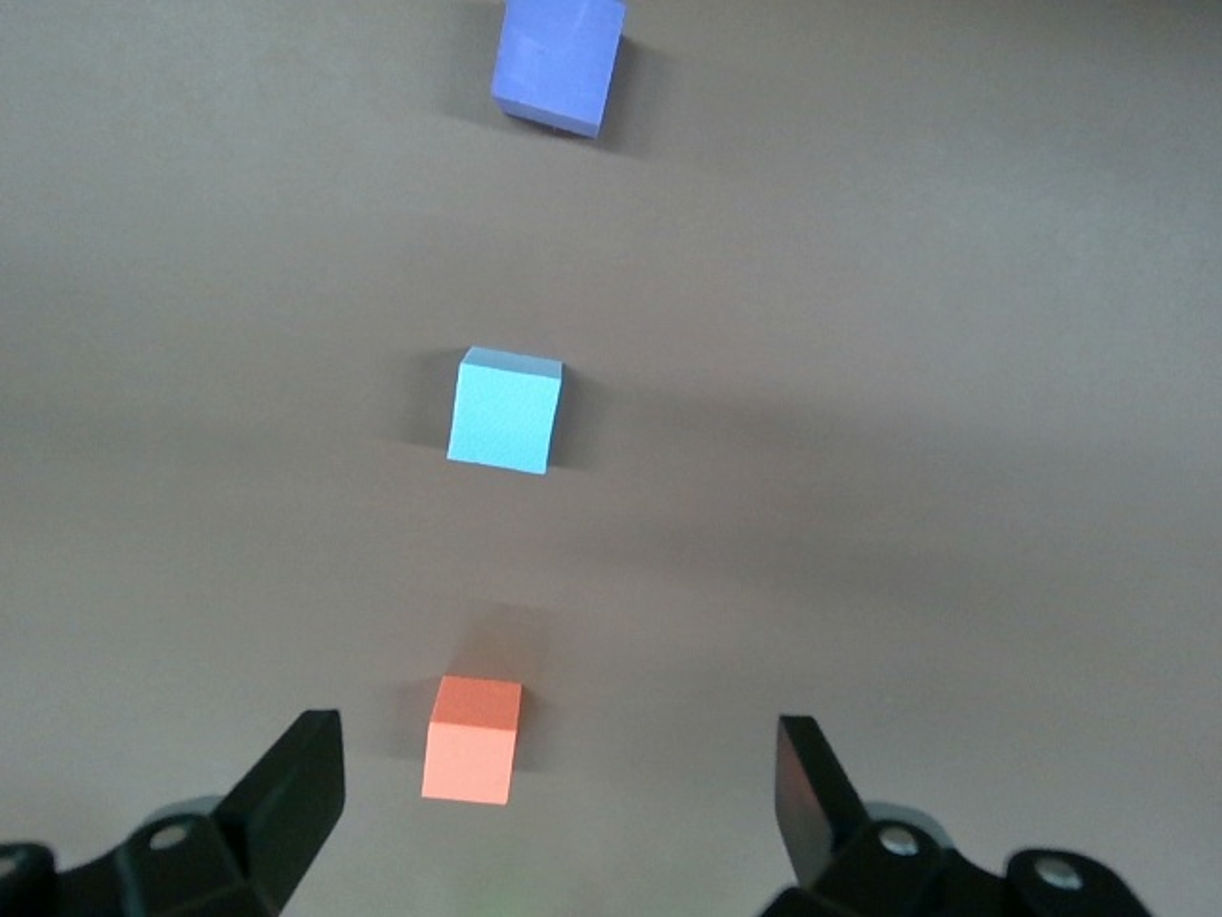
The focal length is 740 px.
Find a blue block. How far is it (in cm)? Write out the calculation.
Location: (558, 42)
Edge pixels: (501, 46), (611, 70)
Apparent size = sqrt((611 - 501)^2 + (70 - 46)^2) = 113 px
True size ≈ 5.8 cm
Distance from the camera = focal length * true size / apparent size = 740 * 5.8 / 113 = 38.0 cm
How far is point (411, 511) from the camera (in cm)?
51.7
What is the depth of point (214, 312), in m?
0.468
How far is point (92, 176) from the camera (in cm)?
44.0
